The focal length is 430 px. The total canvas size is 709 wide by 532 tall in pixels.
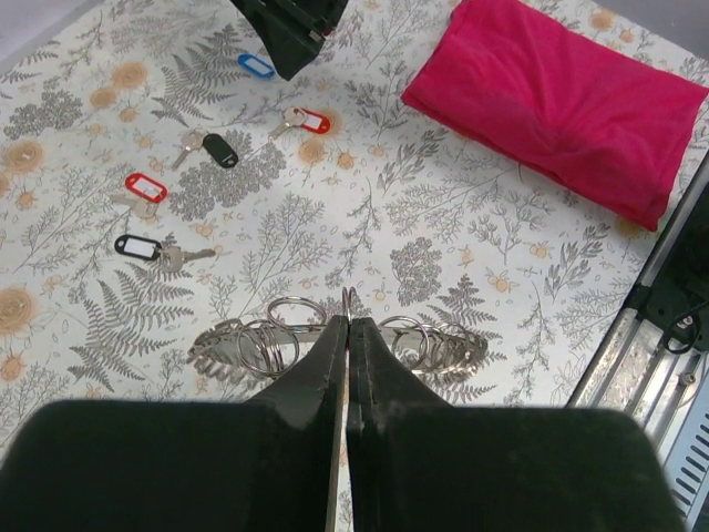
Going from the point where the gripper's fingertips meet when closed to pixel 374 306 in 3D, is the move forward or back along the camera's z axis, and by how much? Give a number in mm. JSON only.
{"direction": "forward", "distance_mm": 269}

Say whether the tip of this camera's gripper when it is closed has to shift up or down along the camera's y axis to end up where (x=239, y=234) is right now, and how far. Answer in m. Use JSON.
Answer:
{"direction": "up", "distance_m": 0.056}

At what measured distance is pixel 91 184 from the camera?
0.450 metres

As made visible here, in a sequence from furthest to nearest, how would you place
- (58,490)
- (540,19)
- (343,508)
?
1. (540,19)
2. (343,508)
3. (58,490)

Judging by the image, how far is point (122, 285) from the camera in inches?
16.37

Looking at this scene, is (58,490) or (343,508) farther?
(343,508)

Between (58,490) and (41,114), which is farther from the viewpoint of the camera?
(41,114)

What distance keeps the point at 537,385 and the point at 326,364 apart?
359mm

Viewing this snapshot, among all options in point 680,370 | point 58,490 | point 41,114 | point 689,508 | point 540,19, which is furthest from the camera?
point 540,19

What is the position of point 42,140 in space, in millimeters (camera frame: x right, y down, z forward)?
(-345, -144, 466)

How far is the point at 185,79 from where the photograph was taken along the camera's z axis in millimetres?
500

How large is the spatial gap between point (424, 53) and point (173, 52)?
0.998ft

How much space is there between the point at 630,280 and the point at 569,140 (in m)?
0.164

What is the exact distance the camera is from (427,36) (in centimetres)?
53.5

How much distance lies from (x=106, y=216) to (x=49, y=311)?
10.7 cm

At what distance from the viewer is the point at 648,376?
405 mm

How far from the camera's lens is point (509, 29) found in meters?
0.513

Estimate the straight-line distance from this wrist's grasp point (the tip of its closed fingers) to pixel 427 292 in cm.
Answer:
28.5

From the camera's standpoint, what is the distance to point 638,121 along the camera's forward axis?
1.596 ft

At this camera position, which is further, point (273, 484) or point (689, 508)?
point (689, 508)

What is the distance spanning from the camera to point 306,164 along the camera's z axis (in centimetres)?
46.7

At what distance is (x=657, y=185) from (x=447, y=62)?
0.875 ft

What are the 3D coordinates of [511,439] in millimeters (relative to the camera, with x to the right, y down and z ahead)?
(11, 12, 32)

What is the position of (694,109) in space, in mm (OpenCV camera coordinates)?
(392, -189, 496)

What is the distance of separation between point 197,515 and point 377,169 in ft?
1.508

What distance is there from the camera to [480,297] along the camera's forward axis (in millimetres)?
425

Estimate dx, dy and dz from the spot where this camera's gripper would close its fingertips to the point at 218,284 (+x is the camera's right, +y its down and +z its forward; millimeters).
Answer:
(-131, -6, 271)
